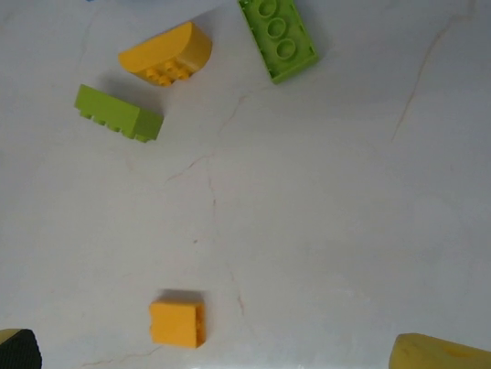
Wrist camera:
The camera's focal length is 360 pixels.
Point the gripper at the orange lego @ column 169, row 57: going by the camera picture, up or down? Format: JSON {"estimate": "up"}
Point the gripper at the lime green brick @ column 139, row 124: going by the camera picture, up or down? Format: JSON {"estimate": "up"}
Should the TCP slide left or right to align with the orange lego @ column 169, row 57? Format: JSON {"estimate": "left"}
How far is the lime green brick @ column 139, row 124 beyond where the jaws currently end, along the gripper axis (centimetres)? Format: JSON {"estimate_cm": 19.6}
